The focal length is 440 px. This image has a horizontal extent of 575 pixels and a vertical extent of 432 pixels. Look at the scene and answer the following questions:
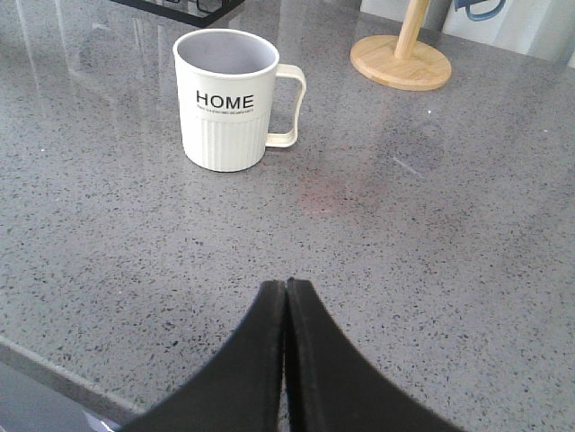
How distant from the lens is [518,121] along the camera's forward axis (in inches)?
20.66

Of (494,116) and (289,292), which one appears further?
(494,116)

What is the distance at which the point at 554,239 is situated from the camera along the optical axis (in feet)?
1.26

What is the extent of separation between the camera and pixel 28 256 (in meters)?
0.30

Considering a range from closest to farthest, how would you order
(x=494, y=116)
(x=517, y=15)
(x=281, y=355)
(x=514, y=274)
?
(x=281, y=355) < (x=514, y=274) < (x=494, y=116) < (x=517, y=15)

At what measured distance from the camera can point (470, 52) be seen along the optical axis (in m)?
0.65

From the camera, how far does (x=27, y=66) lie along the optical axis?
45.8cm

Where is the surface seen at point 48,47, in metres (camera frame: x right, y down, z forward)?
(-0.259, -0.173, 0.489)

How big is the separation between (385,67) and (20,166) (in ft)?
1.38

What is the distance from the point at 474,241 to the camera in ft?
1.21

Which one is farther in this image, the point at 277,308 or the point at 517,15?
the point at 517,15

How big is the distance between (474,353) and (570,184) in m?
0.25

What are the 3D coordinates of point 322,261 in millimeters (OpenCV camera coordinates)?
(28, 42, 333)

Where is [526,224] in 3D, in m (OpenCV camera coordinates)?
(0.213, 0.017, 0.395)

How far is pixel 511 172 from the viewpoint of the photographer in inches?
17.70

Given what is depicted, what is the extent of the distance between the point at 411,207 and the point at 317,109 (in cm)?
16.5

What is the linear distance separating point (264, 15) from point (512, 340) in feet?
1.74

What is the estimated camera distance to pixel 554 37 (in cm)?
65.5

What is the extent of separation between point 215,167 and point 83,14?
32.0 cm

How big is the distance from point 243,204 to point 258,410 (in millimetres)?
310

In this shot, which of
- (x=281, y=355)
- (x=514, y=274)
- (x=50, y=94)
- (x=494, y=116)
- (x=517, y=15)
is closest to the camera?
(x=281, y=355)

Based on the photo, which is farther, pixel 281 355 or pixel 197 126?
pixel 197 126

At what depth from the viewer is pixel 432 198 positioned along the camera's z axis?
1.326 feet
